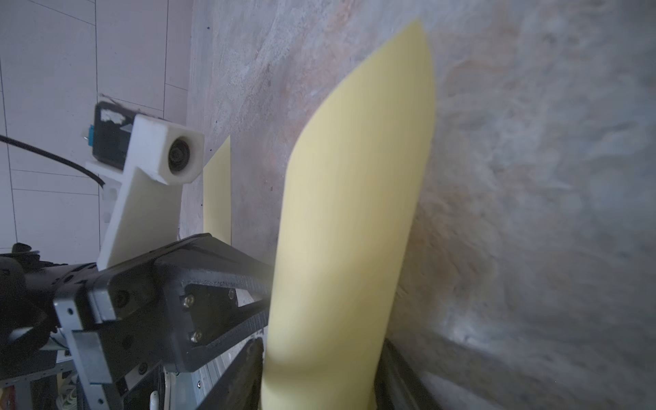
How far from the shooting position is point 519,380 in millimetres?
62

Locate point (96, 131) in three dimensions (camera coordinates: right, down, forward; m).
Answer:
(-0.117, -0.043, 0.121)

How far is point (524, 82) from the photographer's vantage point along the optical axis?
0.203 feet

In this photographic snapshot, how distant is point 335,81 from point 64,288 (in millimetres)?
165

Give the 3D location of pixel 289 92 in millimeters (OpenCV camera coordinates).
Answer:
(-20, -81, 161)

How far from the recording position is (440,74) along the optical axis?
7.9 centimetres

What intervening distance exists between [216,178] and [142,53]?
0.490 meters

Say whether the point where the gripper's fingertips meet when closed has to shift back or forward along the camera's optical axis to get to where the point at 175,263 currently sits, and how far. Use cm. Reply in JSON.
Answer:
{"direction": "forward", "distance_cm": 3.1}

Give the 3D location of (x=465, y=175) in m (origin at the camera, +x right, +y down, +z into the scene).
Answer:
(0.047, -0.012, 0.073)

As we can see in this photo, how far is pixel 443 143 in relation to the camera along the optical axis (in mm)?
78

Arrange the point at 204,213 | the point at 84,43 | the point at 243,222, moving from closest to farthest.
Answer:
1. the point at 243,222
2. the point at 204,213
3. the point at 84,43

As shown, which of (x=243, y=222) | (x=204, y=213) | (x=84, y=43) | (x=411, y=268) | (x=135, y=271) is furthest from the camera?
(x=84, y=43)

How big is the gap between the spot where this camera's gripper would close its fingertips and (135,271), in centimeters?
10.0

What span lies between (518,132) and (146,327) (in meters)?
0.181

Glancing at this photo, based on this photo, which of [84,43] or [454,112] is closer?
[454,112]

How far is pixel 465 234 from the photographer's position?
0.073 m

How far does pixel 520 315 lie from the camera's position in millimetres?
62

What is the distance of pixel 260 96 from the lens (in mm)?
200

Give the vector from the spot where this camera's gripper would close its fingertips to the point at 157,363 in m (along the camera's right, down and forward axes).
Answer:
(-0.095, 0.029, 0.040)

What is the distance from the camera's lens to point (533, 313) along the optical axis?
60mm

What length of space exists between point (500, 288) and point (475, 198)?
25 mm

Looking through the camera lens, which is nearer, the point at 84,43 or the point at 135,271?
the point at 135,271

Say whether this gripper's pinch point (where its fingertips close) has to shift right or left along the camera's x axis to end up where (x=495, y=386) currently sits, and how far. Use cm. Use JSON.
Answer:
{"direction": "right", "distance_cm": 5.1}

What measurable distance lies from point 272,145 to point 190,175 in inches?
2.65

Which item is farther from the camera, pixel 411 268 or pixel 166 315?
pixel 166 315

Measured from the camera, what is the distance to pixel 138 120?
11.5 centimetres

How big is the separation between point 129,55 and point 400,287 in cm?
75.4
